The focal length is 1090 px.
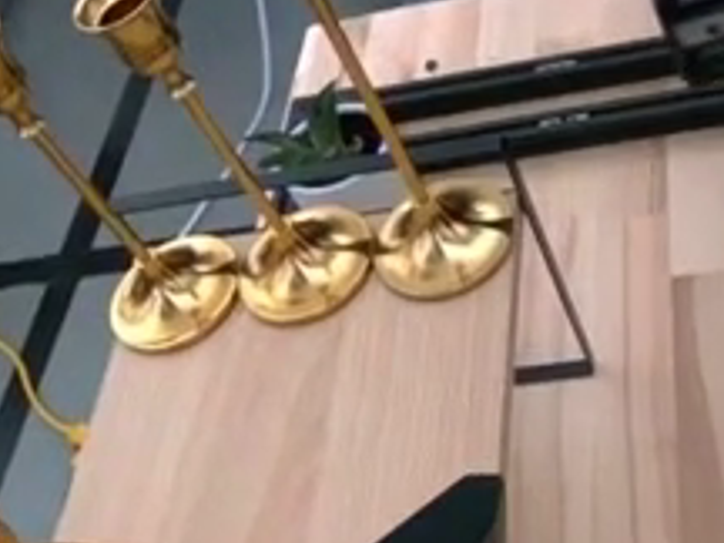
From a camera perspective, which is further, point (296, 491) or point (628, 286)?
point (628, 286)

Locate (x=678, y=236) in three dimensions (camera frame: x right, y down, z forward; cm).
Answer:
(19.2, -2.2, 63.9)

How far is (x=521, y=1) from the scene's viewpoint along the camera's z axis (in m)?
0.84

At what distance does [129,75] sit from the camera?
2575 mm

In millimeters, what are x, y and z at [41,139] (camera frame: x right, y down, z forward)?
(-127, -53, 478)

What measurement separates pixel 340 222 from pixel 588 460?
0.607 ft

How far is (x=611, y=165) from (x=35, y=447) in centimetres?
148.1

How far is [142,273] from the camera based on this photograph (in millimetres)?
545

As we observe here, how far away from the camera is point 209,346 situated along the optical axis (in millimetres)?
517

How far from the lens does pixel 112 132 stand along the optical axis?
2463 mm

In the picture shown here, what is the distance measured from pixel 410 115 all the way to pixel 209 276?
0.977 ft

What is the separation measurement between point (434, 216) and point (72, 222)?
1.91 m

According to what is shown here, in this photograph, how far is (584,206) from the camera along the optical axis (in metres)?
0.68

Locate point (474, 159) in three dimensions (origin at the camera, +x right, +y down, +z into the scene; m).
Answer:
(0.078, -0.076, 0.739)

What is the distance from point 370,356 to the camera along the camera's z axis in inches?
18.77

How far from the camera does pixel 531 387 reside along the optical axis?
612 millimetres

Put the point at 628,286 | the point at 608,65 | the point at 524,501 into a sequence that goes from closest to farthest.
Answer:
the point at 524,501, the point at 628,286, the point at 608,65

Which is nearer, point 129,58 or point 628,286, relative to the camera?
point 129,58

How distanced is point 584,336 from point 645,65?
232 mm

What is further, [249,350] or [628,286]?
[628,286]

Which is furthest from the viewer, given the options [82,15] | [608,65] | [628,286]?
[608,65]

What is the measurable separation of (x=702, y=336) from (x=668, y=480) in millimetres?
92

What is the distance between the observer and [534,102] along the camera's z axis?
748 mm
